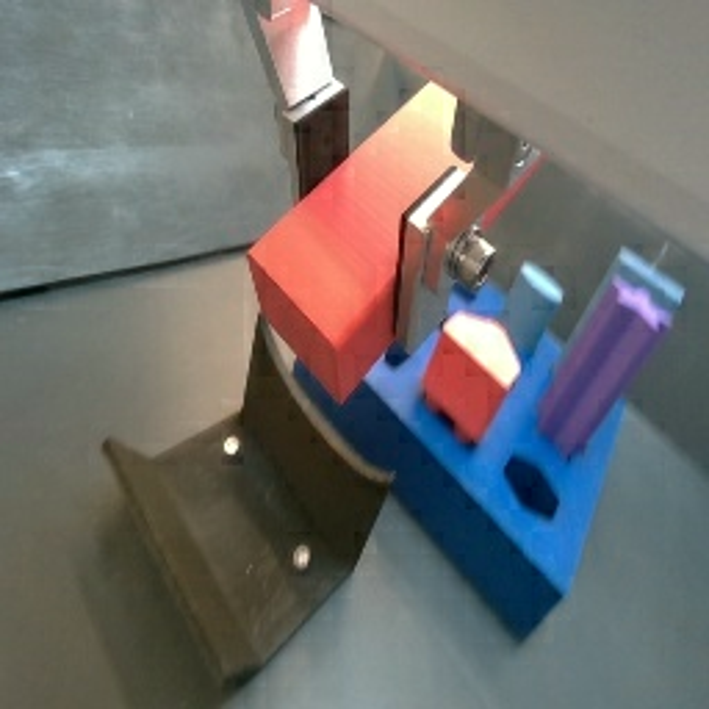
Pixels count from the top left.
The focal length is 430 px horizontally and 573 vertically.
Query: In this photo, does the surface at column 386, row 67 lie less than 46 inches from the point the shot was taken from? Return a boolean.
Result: True
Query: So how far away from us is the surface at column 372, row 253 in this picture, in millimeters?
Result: Approximately 121 millimeters.
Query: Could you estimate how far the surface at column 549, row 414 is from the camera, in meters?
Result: I'd say 0.340 meters.
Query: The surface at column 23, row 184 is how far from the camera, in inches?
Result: The surface at column 23, row 184 sits about 12.9 inches away.
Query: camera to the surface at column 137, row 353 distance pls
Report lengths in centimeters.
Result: The depth is 33.1 centimeters.
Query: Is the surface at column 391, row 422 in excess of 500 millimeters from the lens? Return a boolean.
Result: False
